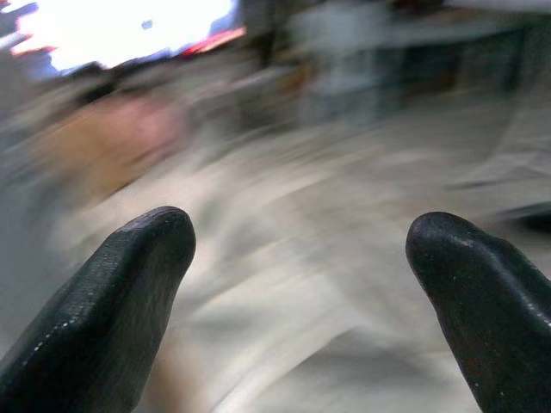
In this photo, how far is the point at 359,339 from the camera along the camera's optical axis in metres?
0.917

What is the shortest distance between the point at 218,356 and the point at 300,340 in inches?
8.58

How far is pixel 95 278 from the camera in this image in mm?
63

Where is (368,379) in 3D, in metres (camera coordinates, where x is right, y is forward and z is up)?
(0.222, 0.846, -0.419)

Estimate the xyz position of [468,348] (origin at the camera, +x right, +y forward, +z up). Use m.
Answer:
(0.042, 0.077, -0.031)

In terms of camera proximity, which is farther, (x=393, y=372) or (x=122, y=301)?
(x=393, y=372)

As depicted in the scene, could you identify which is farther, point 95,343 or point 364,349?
point 364,349

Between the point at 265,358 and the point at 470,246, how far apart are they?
90.5 cm

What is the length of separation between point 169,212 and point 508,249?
79 millimetres

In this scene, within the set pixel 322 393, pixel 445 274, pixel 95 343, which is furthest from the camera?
pixel 322 393

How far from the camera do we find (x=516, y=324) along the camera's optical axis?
63 millimetres

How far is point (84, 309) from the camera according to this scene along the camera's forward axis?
0.189ft

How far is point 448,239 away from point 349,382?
2.879ft

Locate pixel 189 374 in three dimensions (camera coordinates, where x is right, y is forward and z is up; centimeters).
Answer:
(-21.8, 87.4, -42.1)

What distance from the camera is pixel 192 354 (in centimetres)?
91.1

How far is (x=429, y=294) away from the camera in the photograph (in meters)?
0.094

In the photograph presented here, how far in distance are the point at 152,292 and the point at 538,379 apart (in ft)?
0.242

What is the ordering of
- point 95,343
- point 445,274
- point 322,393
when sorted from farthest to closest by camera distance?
point 322,393
point 445,274
point 95,343

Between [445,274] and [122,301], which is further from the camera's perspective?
[445,274]

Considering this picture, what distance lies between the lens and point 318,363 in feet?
2.875

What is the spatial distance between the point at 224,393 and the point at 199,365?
0.099m

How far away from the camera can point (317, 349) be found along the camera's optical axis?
905 millimetres

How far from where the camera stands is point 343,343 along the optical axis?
91.0 cm
